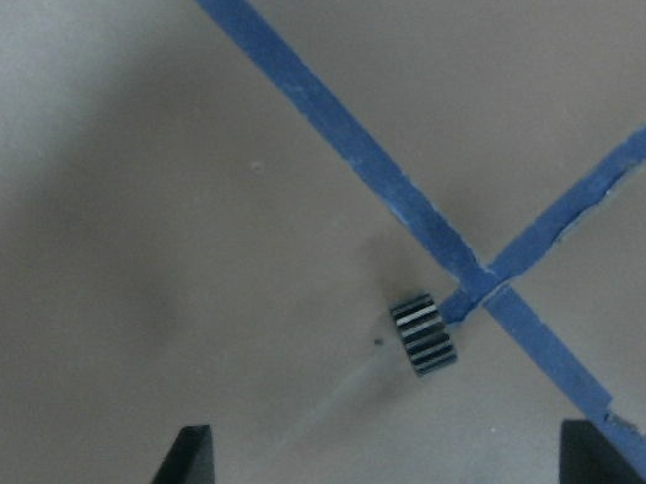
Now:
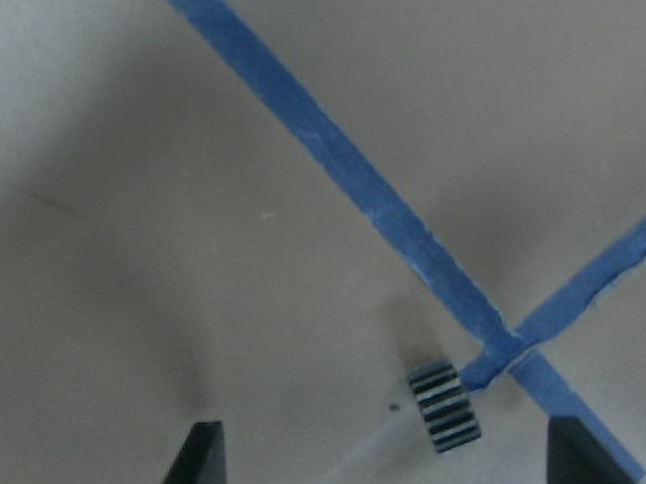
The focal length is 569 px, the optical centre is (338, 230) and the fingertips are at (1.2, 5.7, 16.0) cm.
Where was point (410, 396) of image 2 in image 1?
[393, 330]
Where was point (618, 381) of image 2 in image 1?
[584, 312]
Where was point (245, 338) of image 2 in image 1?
[236, 280]
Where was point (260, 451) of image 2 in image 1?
[254, 386]
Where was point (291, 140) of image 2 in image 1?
[277, 93]
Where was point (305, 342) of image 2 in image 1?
[292, 282]
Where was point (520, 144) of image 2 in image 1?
[488, 93]
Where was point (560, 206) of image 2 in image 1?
[526, 151]
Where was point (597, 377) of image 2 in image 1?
[565, 309]
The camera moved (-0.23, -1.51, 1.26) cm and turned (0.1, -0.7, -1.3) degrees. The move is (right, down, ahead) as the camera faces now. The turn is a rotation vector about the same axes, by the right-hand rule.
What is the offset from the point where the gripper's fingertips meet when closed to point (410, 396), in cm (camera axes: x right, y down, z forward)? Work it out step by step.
In image 1: (393, 330)
Lens distortion: small
With the camera's turn undone = (393, 330) rotated by (-0.1, 0.7, 1.3) degrees = (398, 332)
Disparity in y = 332 - 396 = -64 px
Pixels from centre = 332 - 230 = 102 px
Depth = (focal length × move down - pixels from centre × move ahead) / disparity = (569 × (-1.51) - 102 × 1.26) / (-64) = (-859.19 - 128.52) / (-64) = -987.71 / (-64) = 15.4 cm
Right of the camera = (x - centre x) × depth / focal length = (410 - 338) × 15.4 / 569 = 1.9 cm
Down from the camera = (y - centre y) × depth / focal length = (396 - 230) × 15.4 / 569 = 4.5 cm
Offset = (right, down, depth) - fingertips = (1.9, 4.5, 15.4) - (1.2, 5.7, 16.0) = (0.7, -1.2, -0.6) cm
Between the fingers? maybe
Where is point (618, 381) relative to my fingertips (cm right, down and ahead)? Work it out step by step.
In image 1: (584, 312)
Lens distortion: small
With the camera's turn undone = (584, 312) rotated by (-0.1, 0.7, 1.3) degrees = (590, 319)
Disparity in y = 319 - 381 = -62 px
Pixels from centre = 319 - 230 = 89 px
Depth = (focal length × move down - pixels from centre × move ahead) / disparity = (569 × (-1.51) - 89 × 1.26) / (-62) = (-859.19 - 112.14) / (-62) = -971.33 / (-62) = 15.7 cm
Right of the camera = (x - centre x) × depth / focal length = (618 - 338) × 15.7 / 569 = 7.7 cm
Down from the camera = (y - centre y) × depth / focal length = (381 - 230) × 15.7 / 569 = 4.2 cm
Offset = (right, down, depth) - fingertips = (7.7, 4.2, 15.7) - (1.2, 5.7, 16.0) = (6.5, -1.5, -0.3) cm
Between the fingers? no
